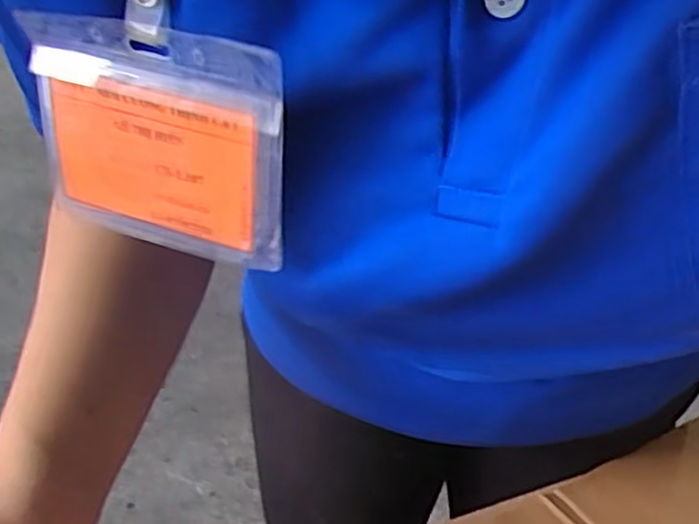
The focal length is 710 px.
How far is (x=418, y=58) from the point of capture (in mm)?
226

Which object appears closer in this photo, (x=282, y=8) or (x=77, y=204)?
(x=282, y=8)

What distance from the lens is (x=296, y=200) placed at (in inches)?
9.73

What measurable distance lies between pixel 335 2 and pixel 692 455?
488mm

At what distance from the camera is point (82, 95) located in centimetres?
25.6

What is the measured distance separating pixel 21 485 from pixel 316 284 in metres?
0.156

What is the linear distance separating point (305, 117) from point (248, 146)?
2.3 centimetres

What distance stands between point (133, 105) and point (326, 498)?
42.0cm

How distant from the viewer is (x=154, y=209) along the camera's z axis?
268 millimetres

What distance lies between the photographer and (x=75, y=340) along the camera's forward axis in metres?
0.355

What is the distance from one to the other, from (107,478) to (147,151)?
0.175 m

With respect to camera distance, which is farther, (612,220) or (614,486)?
(614,486)

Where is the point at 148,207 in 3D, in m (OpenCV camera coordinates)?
(-0.076, -0.021, 0.268)

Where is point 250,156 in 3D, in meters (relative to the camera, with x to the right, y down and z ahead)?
(-0.034, -0.036, 0.243)

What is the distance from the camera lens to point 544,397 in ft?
1.406

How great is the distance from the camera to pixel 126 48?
240mm

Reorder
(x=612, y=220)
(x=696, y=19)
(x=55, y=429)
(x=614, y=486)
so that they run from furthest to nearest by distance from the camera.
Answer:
1. (x=614, y=486)
2. (x=55, y=429)
3. (x=612, y=220)
4. (x=696, y=19)

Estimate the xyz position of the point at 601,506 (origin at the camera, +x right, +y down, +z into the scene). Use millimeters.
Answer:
(183, 177, 517)

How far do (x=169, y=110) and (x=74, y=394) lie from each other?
0.160 metres

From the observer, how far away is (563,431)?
0.467 m

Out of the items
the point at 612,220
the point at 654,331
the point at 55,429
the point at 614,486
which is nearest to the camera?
the point at 612,220

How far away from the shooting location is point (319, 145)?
0.784ft

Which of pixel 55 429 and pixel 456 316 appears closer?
pixel 456 316
